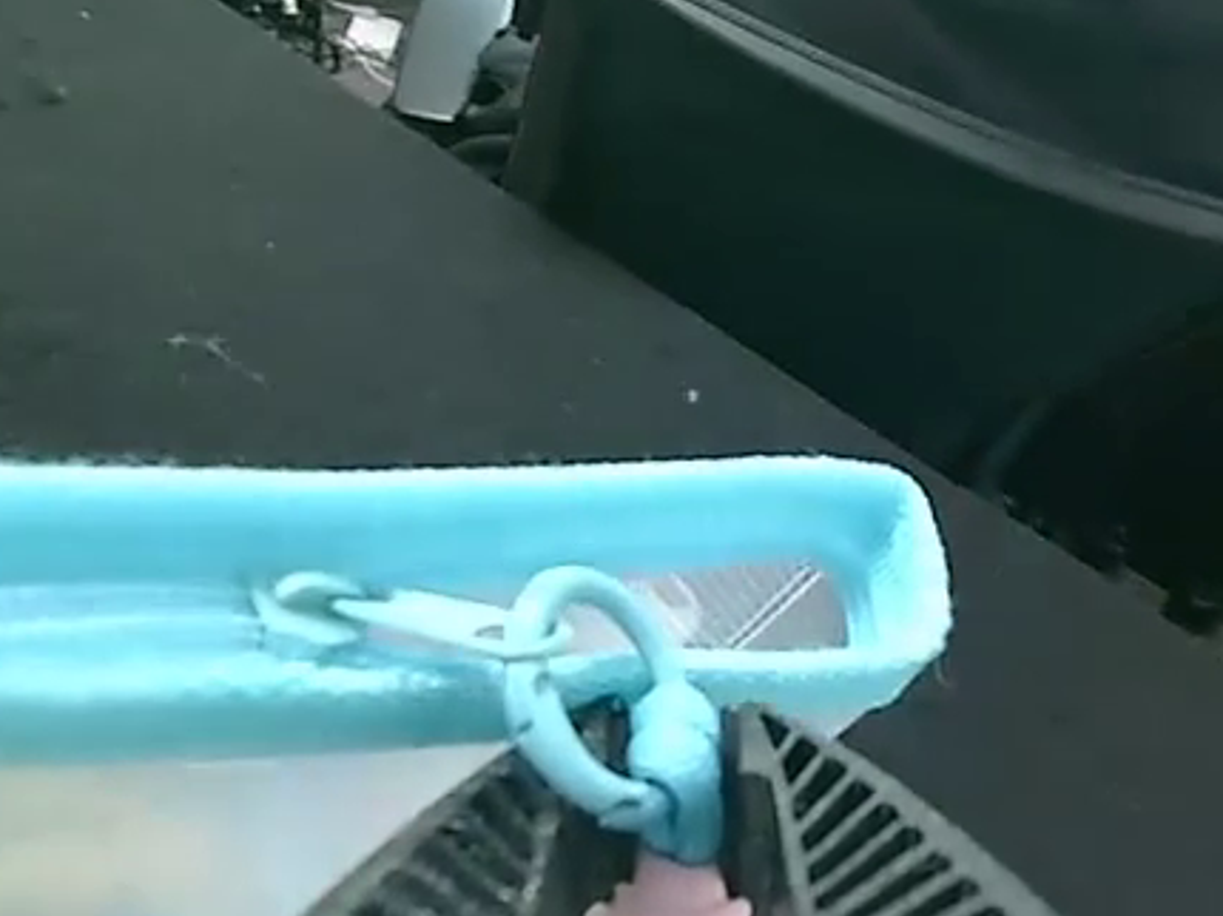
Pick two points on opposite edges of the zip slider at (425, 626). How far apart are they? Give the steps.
Actual span: about 3.1 cm
Edges: (253, 598), (567, 650)
Apparent span = sqrt((567 - 253)^2 + (650 - 598)^2) = 318 px
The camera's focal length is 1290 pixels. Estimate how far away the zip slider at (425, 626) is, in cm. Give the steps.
Depth = focal length * actual span / apparent span = 1290 * 3.1 / 318 = 12.6 cm
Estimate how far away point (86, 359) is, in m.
0.419
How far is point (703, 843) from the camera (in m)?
0.125
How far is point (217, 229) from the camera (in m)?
0.494
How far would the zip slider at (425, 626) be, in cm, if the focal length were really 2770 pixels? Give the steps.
Depth = focal length * actual span / apparent span = 2770 * 3.1 / 318 = 27.0 cm
